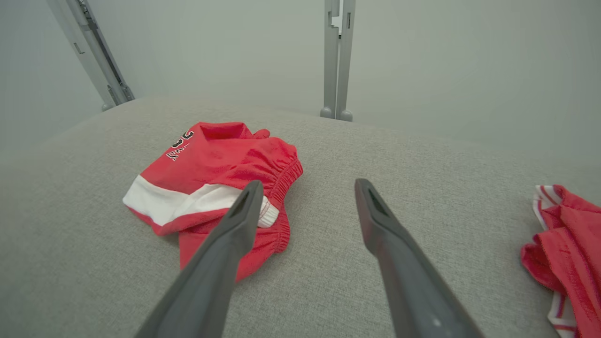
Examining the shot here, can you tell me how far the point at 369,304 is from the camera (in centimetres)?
18.7

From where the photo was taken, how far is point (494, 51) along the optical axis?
0.511 m

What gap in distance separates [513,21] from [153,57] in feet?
3.817

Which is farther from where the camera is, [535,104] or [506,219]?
[535,104]

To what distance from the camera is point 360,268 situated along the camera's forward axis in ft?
0.684

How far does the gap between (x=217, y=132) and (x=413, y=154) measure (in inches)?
10.93

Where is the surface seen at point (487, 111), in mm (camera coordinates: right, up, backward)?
(486, 145, -587)

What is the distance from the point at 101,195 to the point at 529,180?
1.854 ft

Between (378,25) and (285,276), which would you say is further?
(378,25)

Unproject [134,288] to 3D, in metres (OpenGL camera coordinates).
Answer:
(-0.153, -0.113, -0.209)

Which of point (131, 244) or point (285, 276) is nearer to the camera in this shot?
point (285, 276)

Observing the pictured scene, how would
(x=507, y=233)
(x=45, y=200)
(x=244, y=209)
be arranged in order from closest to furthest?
(x=244, y=209)
(x=507, y=233)
(x=45, y=200)

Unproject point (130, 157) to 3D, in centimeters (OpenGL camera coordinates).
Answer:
(-26.7, 1.5, -36.0)

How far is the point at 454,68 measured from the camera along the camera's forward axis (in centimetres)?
56.2

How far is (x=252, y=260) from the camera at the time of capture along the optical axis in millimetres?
196

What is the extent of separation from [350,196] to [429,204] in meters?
0.088

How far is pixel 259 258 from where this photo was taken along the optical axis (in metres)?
0.197

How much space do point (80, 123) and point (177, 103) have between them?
20.7cm

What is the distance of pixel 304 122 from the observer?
1.424ft

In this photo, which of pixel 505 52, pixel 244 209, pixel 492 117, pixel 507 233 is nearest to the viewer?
pixel 244 209

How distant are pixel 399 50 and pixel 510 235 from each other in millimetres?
517

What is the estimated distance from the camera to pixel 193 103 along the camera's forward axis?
527 millimetres

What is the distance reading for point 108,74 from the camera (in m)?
1.055
